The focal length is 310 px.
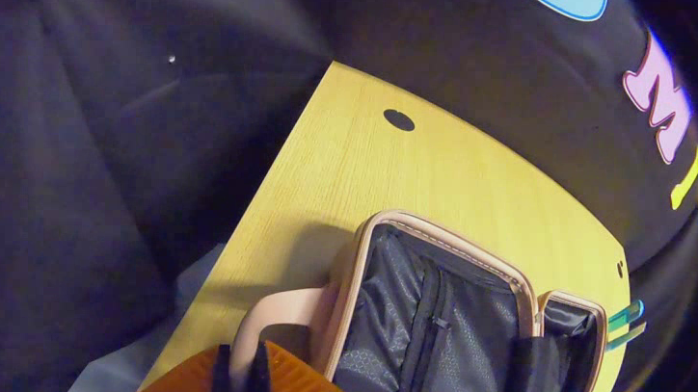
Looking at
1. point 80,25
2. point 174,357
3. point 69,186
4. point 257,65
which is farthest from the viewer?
point 257,65

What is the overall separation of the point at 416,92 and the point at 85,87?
1.787 feet

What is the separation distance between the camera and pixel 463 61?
447 millimetres

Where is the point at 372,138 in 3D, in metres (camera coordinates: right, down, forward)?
(0.035, -0.087, 0.413)

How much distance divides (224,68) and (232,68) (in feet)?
0.052

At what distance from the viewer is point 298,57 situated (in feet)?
1.665

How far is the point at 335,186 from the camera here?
325 millimetres

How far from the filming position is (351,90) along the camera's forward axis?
48.1 cm

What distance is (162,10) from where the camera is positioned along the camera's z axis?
0.301 m

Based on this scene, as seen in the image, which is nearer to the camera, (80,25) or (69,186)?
(80,25)

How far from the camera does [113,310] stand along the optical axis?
449 millimetres

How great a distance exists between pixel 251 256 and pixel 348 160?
0.182m

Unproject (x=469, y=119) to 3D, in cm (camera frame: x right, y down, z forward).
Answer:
(25.1, -16.6, 56.9)

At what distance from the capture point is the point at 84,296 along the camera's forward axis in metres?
0.372

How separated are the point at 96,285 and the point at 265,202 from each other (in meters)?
0.415

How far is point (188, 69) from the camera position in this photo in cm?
40.0

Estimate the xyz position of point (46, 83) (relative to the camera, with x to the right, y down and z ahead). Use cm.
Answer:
(-33.8, -16.9, 21.0)

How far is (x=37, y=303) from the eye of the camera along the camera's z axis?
0.282m

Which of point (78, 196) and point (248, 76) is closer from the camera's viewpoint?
point (78, 196)

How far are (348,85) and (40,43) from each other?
0.461 meters

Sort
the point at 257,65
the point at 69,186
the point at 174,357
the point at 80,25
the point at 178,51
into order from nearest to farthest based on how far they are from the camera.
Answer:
the point at 174,357, the point at 80,25, the point at 69,186, the point at 178,51, the point at 257,65

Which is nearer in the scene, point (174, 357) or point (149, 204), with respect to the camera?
point (174, 357)
